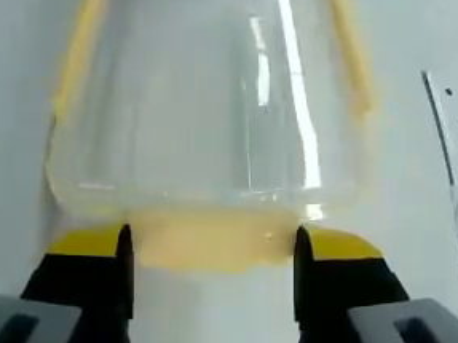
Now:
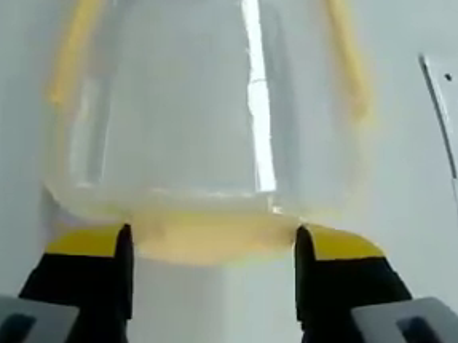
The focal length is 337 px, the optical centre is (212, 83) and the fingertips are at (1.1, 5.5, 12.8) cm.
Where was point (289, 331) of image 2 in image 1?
[287, 333]
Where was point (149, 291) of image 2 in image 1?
[149, 292]
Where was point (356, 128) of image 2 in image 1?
[361, 122]
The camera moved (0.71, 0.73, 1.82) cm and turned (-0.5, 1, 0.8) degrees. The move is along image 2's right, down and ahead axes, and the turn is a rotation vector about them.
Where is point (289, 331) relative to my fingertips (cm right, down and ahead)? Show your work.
In image 1: (287, 333)
Lens distortion: too large to triangulate
Depth by eye ≈ 15.6 cm
Right of the camera ≈ 4.5 cm
Down from the camera ≈ 14.6 cm
From the fingertips = (right, down, depth) - fingertips = (4.5, 14.6, 15.6) - (1.1, 5.5, 12.8) = (3.4, 9.1, 2.8) cm
Would the fingertips close on that exact spot? no
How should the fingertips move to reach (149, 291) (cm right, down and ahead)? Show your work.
In image 1: (149, 292)
Lens distortion: too large to triangulate
Depth by eye ≈ 16.2 cm
Right of the camera ≈ -3.6 cm
Down from the camera ≈ 11.7 cm
From the fingertips = (right, down, depth) - fingertips = (-3.6, 11.7, 16.2) - (1.1, 5.5, 12.8) = (-4.7, 6.2, 3.4) cm
Would the fingertips close on that exact spot? no
